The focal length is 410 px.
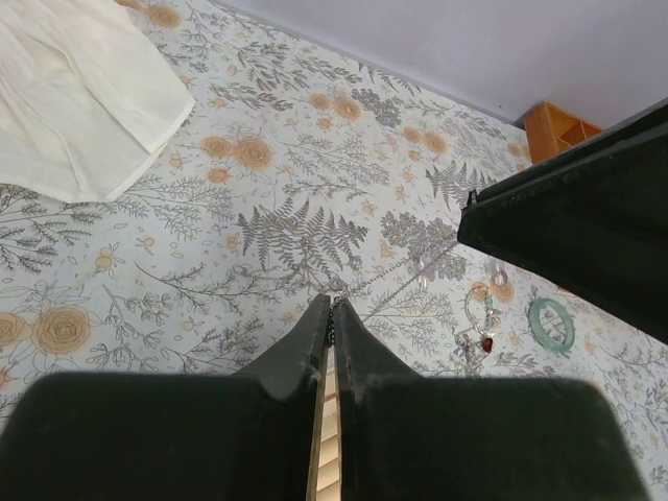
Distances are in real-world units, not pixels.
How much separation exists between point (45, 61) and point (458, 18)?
529 millimetres

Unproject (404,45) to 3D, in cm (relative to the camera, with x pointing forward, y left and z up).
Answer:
(63.5, -10.7, 33.2)

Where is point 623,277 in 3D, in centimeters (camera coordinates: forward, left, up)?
(11.7, -8.4, -0.6)

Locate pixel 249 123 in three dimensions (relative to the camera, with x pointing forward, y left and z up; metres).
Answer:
(0.490, 0.104, 0.160)

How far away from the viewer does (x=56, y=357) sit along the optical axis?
1.039 feet

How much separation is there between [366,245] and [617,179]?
377 millimetres

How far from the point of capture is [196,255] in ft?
1.299

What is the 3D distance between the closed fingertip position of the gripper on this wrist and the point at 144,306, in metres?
0.268

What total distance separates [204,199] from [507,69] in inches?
21.56

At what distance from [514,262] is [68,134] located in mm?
403

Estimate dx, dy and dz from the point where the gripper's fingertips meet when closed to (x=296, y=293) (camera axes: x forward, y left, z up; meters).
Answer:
(0.272, 0.037, -0.020)

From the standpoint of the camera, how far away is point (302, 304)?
1.375 ft

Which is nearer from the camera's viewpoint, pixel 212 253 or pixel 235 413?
pixel 235 413

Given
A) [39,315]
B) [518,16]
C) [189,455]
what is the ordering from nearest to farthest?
[189,455]
[39,315]
[518,16]

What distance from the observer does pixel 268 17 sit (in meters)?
0.595

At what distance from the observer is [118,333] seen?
34.1cm

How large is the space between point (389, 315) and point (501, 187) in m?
0.326

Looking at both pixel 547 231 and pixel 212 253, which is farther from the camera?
pixel 212 253

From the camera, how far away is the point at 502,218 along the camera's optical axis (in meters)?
0.132

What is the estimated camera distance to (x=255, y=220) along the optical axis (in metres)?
0.437

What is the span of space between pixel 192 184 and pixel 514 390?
43.5 cm

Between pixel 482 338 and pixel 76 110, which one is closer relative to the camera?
pixel 76 110

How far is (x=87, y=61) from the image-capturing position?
0.400m

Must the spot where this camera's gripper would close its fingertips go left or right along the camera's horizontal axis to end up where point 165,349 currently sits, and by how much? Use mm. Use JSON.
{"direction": "left", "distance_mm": 144}

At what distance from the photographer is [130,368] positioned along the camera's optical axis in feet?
1.095

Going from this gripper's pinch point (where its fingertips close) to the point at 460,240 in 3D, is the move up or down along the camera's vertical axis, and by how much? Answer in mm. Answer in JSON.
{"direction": "up", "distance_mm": 24}

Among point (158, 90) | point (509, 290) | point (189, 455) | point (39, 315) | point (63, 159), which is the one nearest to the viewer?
point (189, 455)
